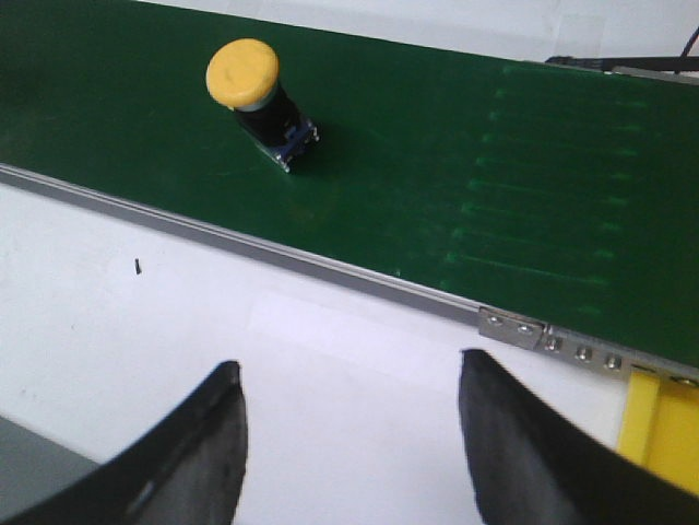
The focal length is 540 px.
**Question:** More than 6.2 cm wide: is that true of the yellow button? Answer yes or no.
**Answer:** no

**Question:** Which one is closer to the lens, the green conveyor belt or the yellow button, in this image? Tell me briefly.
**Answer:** The yellow button, I think.

